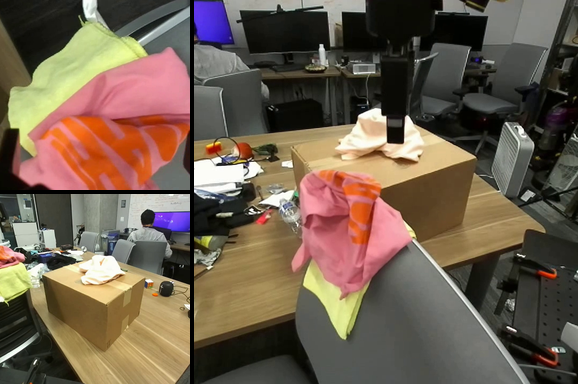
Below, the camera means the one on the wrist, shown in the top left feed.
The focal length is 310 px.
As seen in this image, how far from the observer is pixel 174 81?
0.294 metres

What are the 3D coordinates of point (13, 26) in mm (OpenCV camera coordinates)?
(-354, -302, 1325)

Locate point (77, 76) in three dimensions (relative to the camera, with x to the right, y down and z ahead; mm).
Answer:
(-17, -19, 309)

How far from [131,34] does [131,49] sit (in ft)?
1.859

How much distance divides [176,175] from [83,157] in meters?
0.721

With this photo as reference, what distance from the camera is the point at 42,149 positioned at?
0.269 metres

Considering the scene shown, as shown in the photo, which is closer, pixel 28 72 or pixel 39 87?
pixel 39 87

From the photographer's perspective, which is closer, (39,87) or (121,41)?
(121,41)

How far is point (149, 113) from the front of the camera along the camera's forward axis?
29.9 cm

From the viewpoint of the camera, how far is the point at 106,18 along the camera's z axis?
1350mm

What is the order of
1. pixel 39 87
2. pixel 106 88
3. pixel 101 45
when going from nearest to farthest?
pixel 106 88 → pixel 101 45 → pixel 39 87

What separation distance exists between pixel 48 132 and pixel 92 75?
7.3cm

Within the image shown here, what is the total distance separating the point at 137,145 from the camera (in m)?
0.256

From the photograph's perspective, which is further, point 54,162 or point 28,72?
point 28,72

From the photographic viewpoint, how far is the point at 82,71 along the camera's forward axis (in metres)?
0.309

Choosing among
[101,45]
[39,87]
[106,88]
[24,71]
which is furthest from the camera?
[24,71]

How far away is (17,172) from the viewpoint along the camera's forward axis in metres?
0.136

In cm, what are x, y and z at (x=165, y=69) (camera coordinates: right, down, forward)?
(6.1, -2.2, 28.9)

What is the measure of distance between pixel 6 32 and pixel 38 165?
0.420m

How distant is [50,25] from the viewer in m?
1.338

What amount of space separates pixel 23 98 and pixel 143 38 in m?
0.147

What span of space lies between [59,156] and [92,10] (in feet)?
0.659

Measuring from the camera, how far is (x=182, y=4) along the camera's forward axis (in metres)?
0.854
